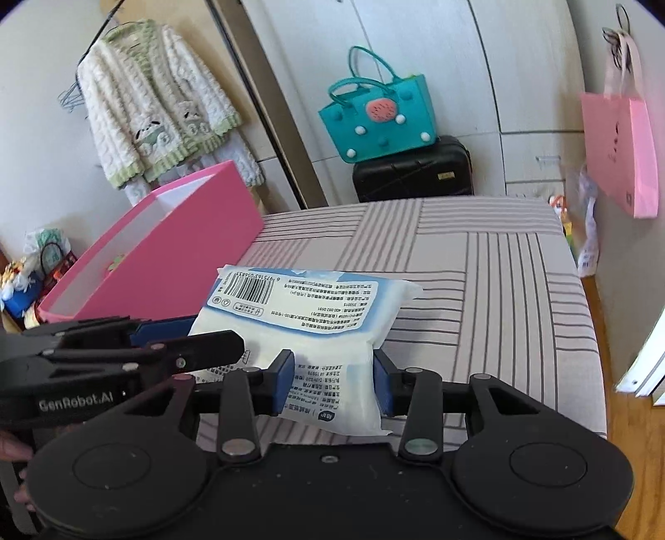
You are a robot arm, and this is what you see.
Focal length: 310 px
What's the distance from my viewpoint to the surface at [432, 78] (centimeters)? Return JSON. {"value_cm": 74.7}
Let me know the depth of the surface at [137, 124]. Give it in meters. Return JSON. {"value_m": 0.767}
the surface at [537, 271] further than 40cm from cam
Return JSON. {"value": false}
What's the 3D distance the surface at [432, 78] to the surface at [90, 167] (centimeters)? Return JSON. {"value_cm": 150.9}
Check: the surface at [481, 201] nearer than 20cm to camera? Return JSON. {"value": false}
